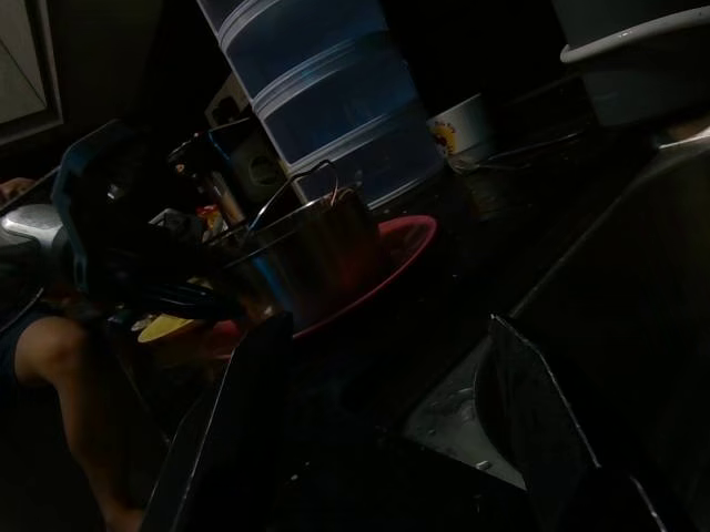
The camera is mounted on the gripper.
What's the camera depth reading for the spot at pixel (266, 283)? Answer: It's roughly 308mm from the lens.
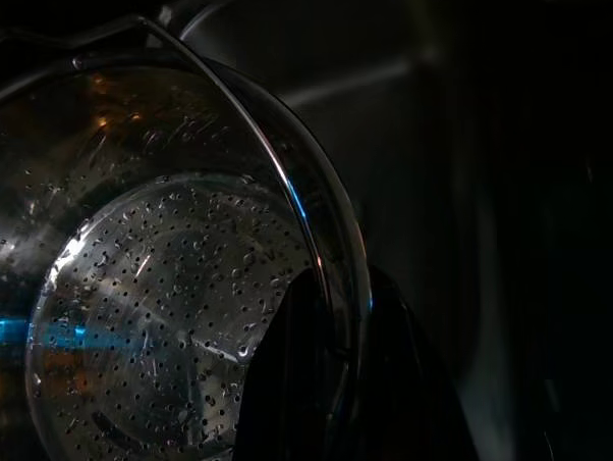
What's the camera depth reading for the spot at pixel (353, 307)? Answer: It's roughly 79mm from the lens.
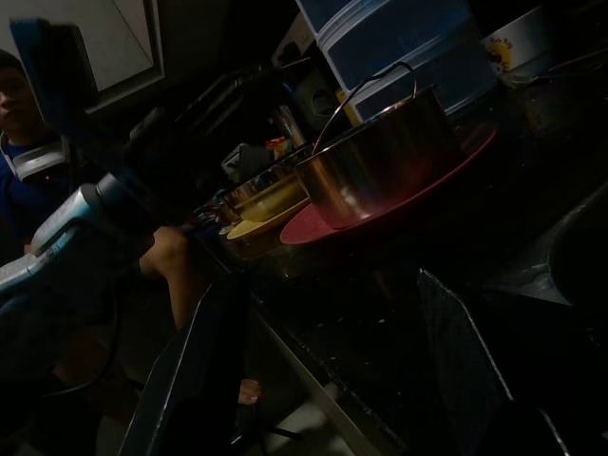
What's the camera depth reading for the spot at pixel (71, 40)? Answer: It's roughly 239mm from the lens.
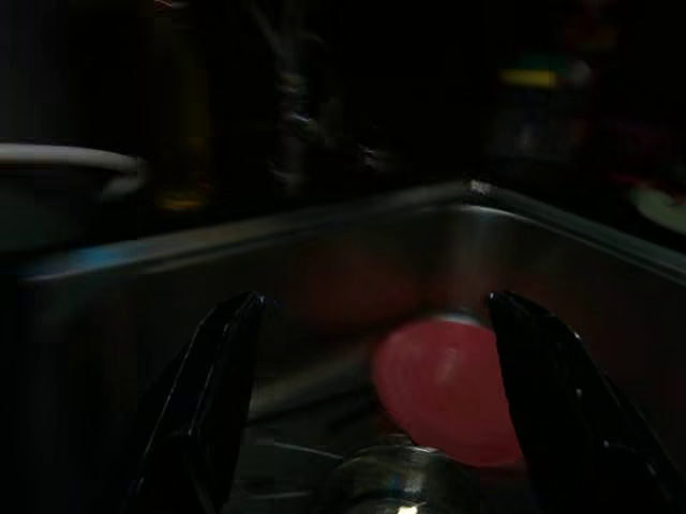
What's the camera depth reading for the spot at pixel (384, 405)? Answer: It's roughly 481mm from the lens.
